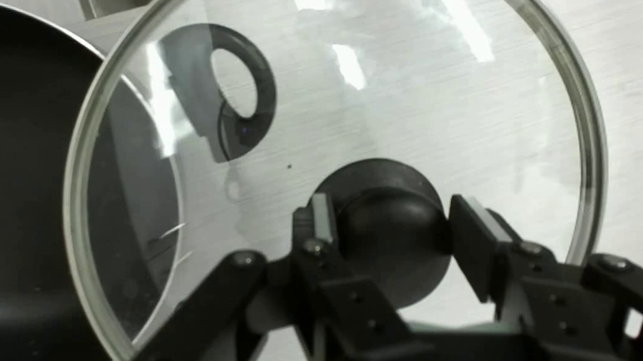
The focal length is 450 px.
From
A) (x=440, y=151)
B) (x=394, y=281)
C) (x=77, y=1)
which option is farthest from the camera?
(x=440, y=151)

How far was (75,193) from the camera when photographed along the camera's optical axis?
18.3 cm

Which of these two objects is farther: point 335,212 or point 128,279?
point 128,279

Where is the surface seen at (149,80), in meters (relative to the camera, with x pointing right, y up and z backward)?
(-0.074, 0.043, -0.190)

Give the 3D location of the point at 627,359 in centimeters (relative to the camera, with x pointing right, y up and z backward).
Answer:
(7.9, -4.6, -11.9)

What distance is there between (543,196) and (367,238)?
35.1 centimetres

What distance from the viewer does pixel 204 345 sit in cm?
8.8

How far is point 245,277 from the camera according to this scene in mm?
111

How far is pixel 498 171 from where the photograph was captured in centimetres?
43.3

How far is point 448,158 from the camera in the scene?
0.42m

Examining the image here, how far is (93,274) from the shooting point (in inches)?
7.50

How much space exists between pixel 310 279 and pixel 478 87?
13.82 inches

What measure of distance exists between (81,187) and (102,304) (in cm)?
5.2

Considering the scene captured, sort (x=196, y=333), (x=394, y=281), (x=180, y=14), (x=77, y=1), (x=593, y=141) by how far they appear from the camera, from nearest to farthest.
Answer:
(x=196, y=333)
(x=394, y=281)
(x=180, y=14)
(x=593, y=141)
(x=77, y=1)

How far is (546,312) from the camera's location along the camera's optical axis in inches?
3.78

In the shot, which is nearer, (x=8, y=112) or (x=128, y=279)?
(x=128, y=279)

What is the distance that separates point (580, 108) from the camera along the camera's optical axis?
20.6 cm

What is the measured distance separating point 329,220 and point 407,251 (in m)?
0.03

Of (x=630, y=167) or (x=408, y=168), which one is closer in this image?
(x=408, y=168)

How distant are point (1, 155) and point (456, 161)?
1.241 ft

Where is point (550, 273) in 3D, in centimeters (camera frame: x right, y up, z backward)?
(5.9, -2.4, -11.8)

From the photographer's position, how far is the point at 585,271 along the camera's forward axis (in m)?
0.12

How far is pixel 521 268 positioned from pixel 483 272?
2.3cm
